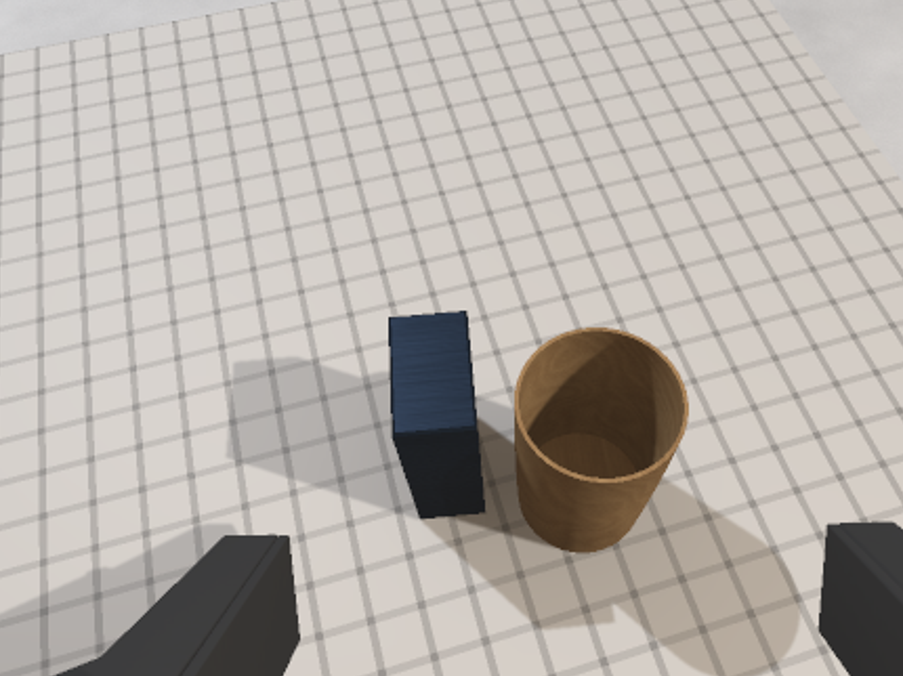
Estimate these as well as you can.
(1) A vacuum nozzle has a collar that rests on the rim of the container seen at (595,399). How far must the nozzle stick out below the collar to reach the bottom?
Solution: 2.4 inches
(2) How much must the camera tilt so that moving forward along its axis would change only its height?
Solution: 32 deg
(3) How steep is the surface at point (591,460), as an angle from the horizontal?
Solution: 0 deg
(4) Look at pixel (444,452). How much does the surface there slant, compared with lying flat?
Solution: 90 deg
